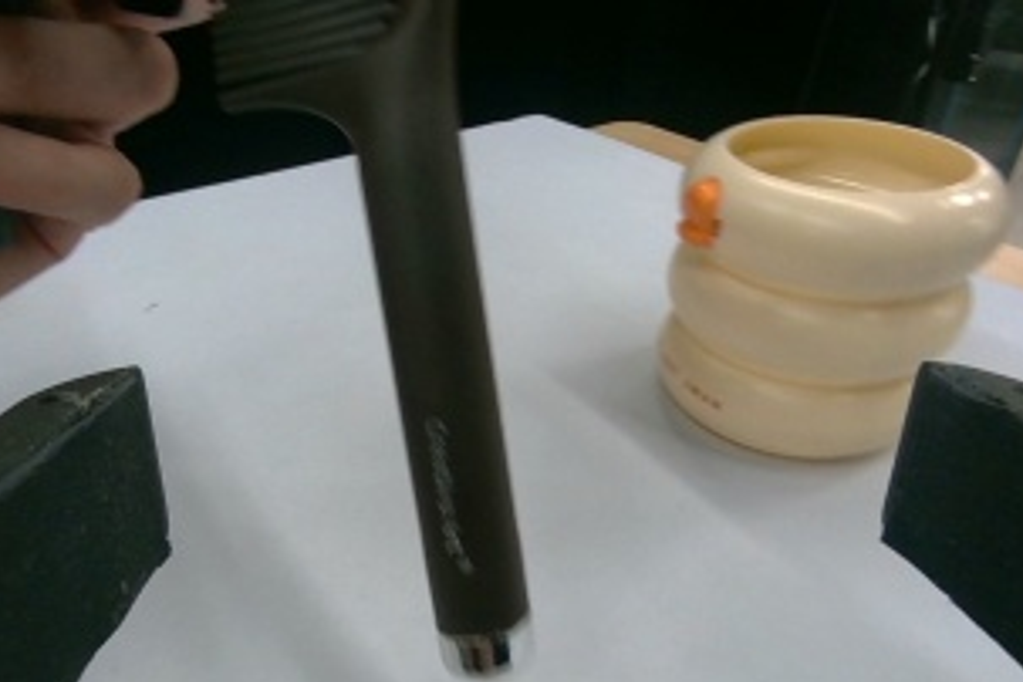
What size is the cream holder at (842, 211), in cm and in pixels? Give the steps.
True size ≈ 12.8 cm
Opposite edges: (807, 458), (856, 120)
Apparent size = √((856 - 807)² + (458 - 120)²) = 342 px
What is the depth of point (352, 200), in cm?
48.5
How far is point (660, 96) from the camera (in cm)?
116.9
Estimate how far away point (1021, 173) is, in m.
2.46
